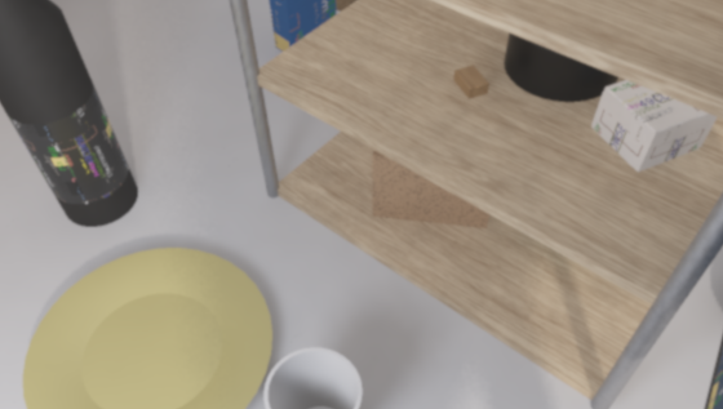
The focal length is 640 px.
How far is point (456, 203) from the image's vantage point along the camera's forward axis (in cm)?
67.2

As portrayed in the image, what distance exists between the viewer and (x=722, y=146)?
1.782ft

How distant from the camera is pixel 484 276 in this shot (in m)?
0.654

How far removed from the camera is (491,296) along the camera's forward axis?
63.9 cm

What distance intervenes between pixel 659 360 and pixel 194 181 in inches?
21.06

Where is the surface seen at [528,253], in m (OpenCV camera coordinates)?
(0.173, 0.052, 0.673)

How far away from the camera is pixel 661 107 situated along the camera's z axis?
0.511 meters

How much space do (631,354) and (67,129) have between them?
543mm

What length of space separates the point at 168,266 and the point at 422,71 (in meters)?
0.328

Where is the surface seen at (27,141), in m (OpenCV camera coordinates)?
(-0.332, -0.063, 0.628)

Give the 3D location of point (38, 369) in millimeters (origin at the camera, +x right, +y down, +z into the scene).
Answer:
(-307, 157, 587)

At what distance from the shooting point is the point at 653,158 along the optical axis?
0.520 meters

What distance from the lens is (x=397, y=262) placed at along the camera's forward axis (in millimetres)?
668

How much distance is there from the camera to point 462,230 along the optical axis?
2.280 feet

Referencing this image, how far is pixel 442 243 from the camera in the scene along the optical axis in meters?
0.684
